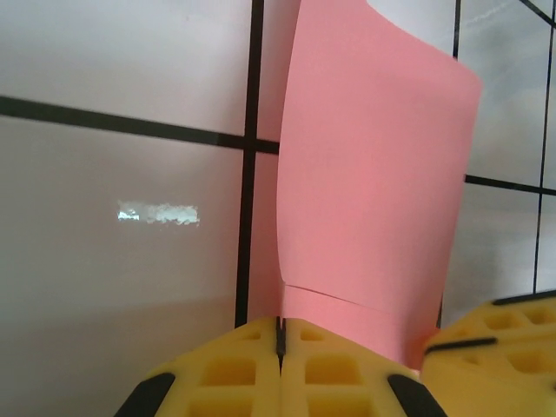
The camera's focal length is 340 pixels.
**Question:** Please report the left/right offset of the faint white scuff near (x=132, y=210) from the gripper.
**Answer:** 3.6 cm left, roughly.

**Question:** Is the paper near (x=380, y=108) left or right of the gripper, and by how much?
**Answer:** 3.6 cm right, more or less.

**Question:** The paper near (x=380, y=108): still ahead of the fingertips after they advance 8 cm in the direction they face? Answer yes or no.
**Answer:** No.

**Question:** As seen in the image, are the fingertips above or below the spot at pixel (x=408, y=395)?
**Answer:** The fingertips appear above the spot at pixel (x=408, y=395) in the image.

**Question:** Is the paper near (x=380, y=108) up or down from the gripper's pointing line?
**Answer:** Move the gripper up.

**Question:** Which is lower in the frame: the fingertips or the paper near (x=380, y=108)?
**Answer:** The fingertips are lower in the frame.

